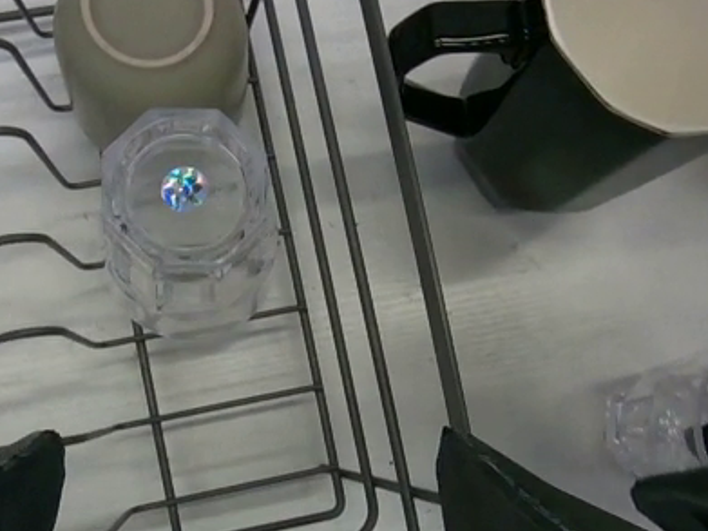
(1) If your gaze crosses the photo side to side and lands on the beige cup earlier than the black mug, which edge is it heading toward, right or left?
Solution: right
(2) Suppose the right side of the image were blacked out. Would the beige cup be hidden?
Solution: no
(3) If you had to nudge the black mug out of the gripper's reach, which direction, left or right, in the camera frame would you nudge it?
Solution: right
